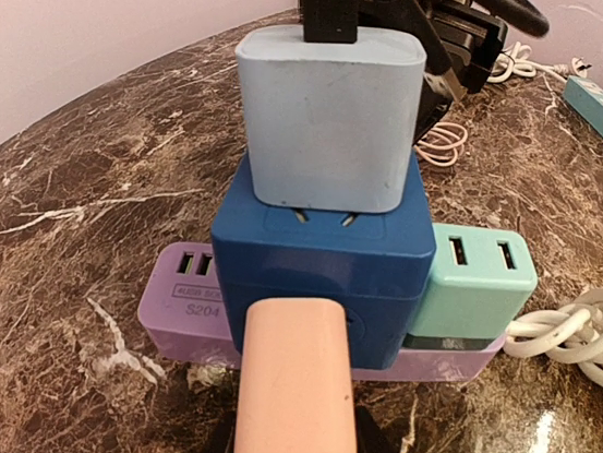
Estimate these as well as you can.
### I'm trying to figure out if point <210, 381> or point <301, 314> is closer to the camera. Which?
point <301, 314>

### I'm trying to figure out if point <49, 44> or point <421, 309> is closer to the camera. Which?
point <421, 309>

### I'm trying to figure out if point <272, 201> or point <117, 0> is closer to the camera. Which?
point <272, 201>

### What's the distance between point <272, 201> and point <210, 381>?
10.2 centimeters

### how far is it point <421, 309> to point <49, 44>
48.9 centimeters

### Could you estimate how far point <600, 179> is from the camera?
26.5 centimeters

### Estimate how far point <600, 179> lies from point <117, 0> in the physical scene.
59.8 centimeters

